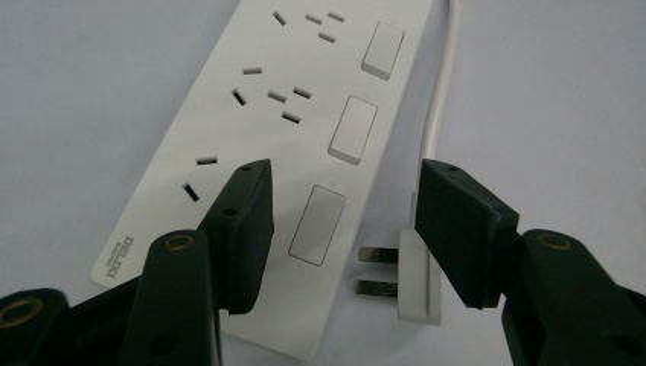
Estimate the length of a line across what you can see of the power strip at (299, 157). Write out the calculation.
True size ≈ 8.4 cm
Edges: (177, 116), (371, 182)
Apparent size = √((371 − 177)² + (182 − 116)²) = 205 px
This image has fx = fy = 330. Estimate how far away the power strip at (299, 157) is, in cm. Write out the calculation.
Depth = focal length × true size / apparent size = 330 × 8.4 / 205 = 13.5 cm
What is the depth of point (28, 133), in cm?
14.5
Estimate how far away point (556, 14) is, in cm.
21.1
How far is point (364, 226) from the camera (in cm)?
16.0
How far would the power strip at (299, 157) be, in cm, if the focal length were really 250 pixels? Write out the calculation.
Depth = focal length × true size / apparent size = 250 × 8.4 / 205 = 10.2 cm
